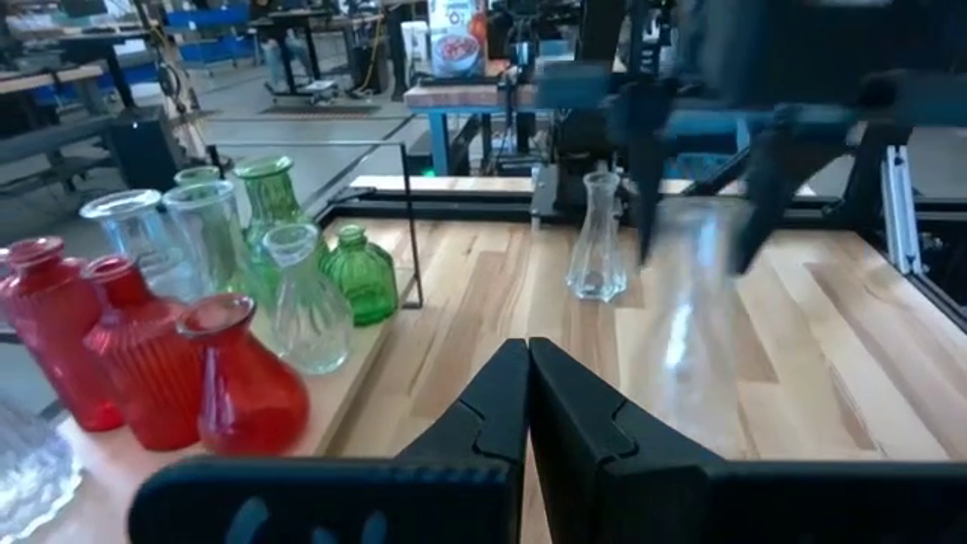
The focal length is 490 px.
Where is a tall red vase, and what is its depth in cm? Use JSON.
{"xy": [148, 360], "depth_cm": 29.1}
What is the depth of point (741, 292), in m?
0.53
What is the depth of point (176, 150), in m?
3.30
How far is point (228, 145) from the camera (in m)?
4.16
